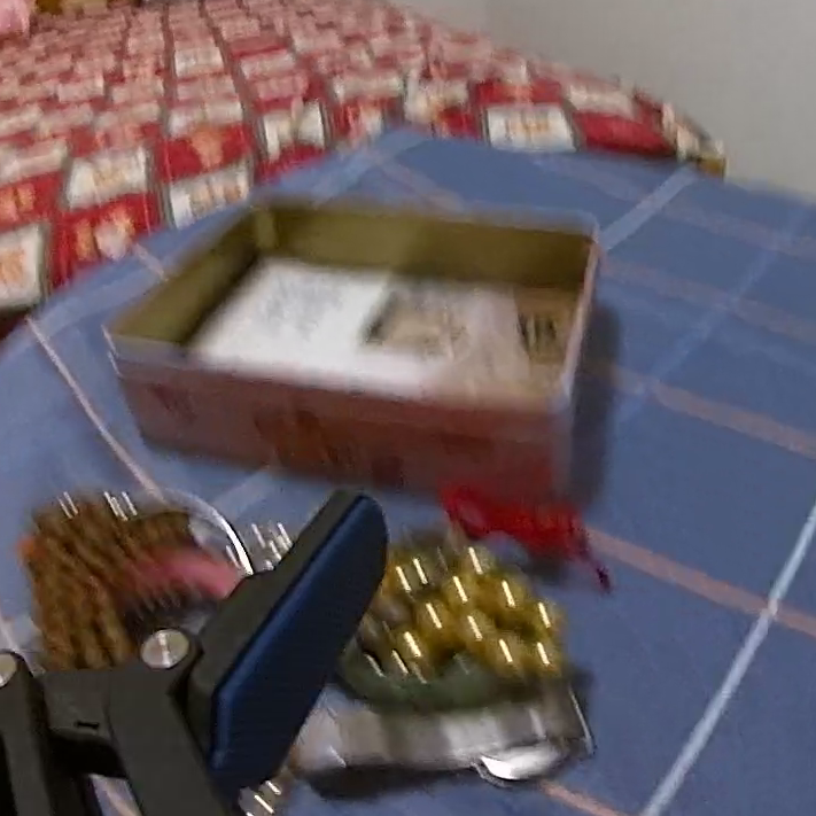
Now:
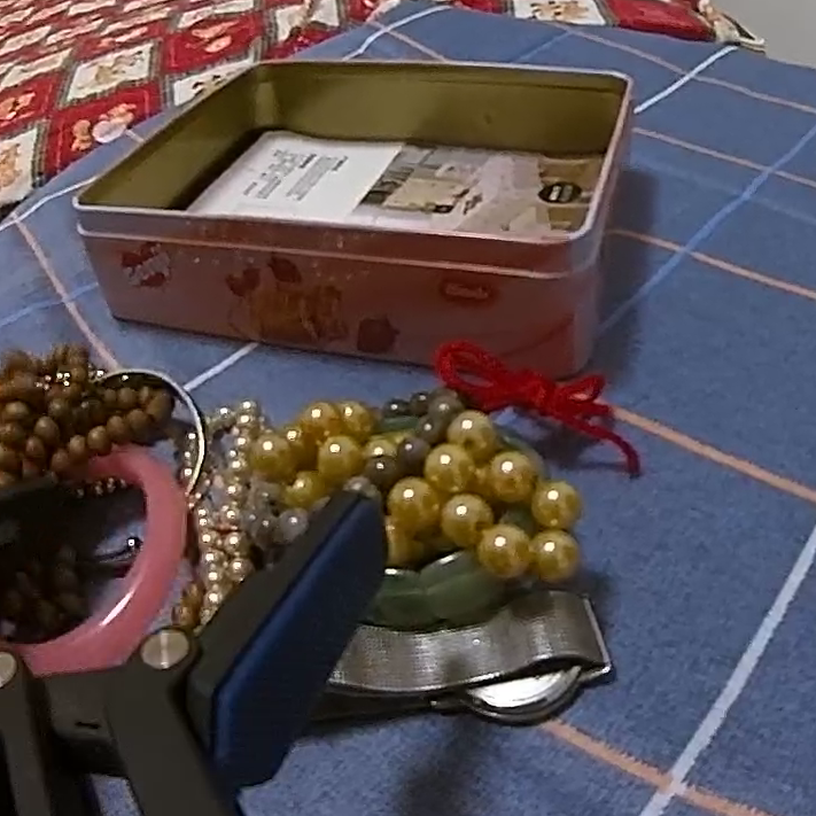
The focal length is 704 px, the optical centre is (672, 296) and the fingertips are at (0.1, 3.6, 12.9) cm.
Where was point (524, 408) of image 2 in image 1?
[513, 534]
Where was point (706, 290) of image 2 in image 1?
[665, 421]
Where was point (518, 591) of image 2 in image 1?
[516, 682]
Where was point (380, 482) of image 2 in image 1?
[407, 600]
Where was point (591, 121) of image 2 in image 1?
[563, 261]
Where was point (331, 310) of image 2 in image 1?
[346, 447]
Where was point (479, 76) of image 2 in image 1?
[461, 217]
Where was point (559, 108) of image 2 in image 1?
[534, 249]
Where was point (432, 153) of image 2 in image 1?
[418, 283]
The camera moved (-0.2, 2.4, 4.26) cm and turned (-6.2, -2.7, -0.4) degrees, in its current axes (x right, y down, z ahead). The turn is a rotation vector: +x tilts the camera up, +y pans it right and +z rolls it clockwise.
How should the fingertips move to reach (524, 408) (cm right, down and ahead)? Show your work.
In image 1: (513, 534)
Lens distortion: too large to triangulate
Depth ≈ 20.2 cm
Right of the camera ≈ -4.4 cm
Down from the camera ≈ 3.3 cm
Offset = (right, down, depth) - fingertips = (-4.4, 3.3, 20.2) - (0.1, 3.6, 12.9) = (-4.5, -0.3, 7.3) cm
Between the fingers? no
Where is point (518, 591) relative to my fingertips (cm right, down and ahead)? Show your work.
In image 1: (516, 682)
Lens distortion: too large to triangulate
Depth ≈ 13.8 cm
Right of the camera ≈ -3.3 cm
Down from the camera ≈ 6.3 cm
Offset = (right, down, depth) - fingertips = (-3.3, 6.3, 13.8) - (0.1, 3.6, 12.9) = (-3.4, 2.7, 0.9) cm
Between the fingers? no
